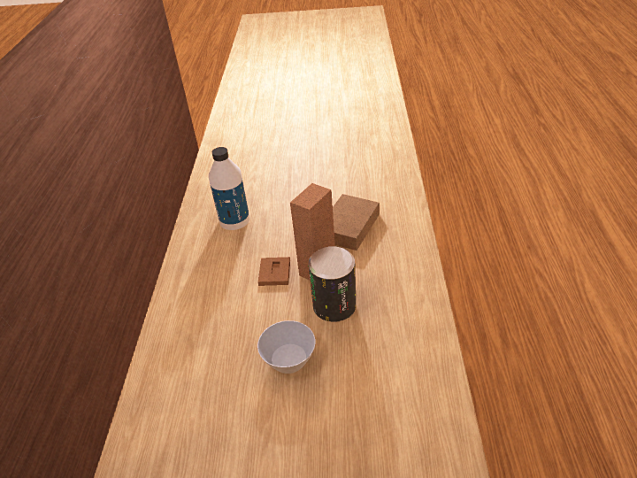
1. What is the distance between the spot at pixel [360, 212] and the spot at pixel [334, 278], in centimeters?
26.6 centimetres.
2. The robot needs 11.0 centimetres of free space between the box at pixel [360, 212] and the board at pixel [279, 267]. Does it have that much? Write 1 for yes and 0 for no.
0
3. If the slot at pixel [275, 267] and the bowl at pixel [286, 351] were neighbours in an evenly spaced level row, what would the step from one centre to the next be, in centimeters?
20.2 centimetres.
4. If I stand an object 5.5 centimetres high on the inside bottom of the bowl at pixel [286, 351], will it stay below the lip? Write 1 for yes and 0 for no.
0
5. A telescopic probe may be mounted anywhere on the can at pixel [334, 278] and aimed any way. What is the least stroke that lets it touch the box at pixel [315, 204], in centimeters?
2.7 centimetres.
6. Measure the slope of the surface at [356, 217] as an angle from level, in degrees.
0 degrees.
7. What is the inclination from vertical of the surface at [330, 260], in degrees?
90 degrees.
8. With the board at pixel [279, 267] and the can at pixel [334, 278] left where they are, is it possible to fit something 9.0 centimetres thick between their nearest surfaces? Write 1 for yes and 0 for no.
0
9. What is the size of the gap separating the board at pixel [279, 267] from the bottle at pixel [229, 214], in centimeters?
11.4 centimetres.
